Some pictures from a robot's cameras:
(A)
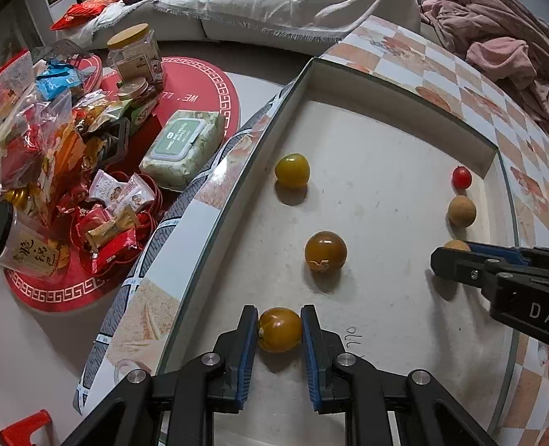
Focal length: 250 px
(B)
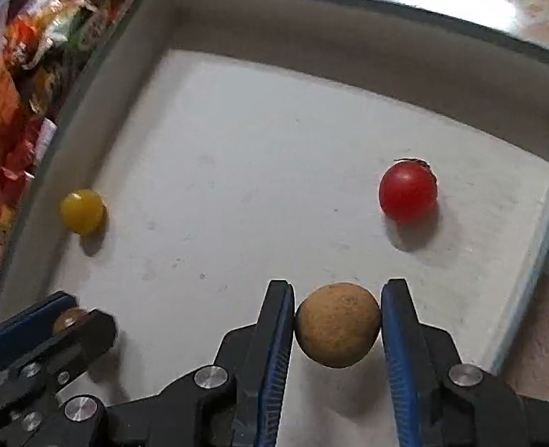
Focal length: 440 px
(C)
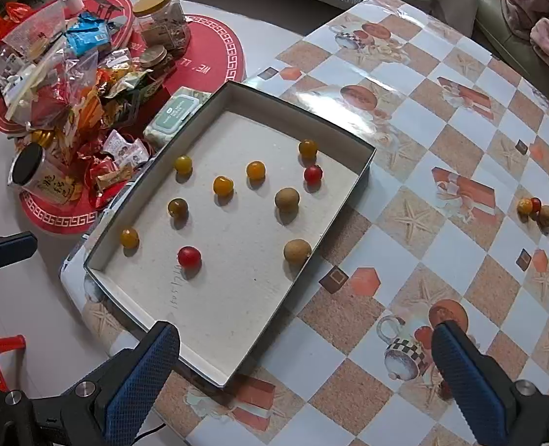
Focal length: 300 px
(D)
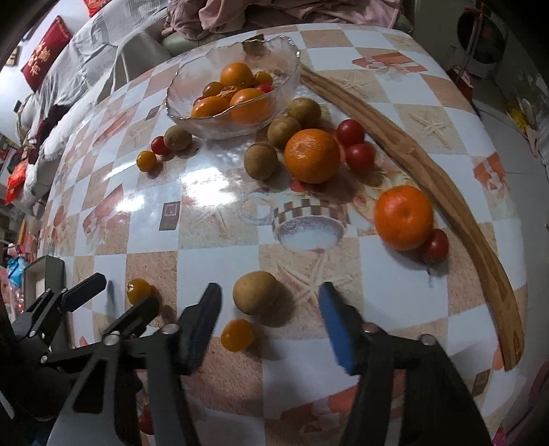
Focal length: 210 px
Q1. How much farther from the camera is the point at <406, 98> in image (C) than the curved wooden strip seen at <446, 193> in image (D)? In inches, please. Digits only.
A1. 10.1

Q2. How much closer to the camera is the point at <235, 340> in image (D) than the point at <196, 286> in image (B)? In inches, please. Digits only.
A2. 2.6

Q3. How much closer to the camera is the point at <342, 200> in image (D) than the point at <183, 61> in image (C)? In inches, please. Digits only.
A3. 22.6

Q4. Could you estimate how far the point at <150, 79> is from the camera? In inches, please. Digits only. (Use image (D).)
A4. 10.0

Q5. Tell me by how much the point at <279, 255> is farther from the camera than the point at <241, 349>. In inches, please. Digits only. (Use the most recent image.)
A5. 1.0

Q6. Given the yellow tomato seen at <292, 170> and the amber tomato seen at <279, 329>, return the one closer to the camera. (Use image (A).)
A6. amber tomato

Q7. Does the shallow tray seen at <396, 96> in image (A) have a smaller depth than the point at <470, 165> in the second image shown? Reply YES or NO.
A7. NO

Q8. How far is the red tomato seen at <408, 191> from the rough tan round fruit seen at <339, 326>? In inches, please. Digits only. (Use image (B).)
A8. 1.9

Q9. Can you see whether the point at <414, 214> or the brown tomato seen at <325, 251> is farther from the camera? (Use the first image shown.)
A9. point at <414, 214>

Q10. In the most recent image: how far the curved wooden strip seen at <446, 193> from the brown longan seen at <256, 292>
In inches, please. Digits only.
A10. 5.8

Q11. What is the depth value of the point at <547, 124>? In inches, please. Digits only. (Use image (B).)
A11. 5.2

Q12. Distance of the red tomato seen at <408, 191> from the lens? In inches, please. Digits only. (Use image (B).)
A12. 5.3

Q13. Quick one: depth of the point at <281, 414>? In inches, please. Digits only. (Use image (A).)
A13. 4.1

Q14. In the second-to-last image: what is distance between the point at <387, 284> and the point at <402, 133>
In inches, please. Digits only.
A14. 7.6

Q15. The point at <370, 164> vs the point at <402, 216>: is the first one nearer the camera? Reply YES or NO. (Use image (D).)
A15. NO

